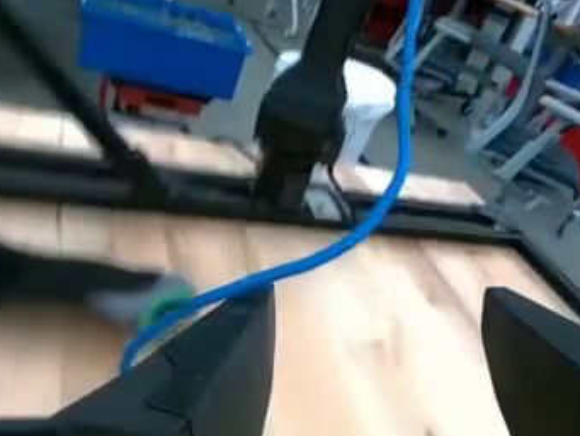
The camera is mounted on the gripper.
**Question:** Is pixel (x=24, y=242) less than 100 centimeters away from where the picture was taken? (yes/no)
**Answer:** Yes

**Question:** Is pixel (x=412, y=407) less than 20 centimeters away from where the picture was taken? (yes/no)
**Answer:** No

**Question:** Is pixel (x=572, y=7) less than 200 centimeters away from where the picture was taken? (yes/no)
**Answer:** No

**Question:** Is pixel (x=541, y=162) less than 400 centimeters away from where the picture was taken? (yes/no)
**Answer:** Yes

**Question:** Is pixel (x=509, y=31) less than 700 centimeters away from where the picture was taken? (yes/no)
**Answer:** Yes

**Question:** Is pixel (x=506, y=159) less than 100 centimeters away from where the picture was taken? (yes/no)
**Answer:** No

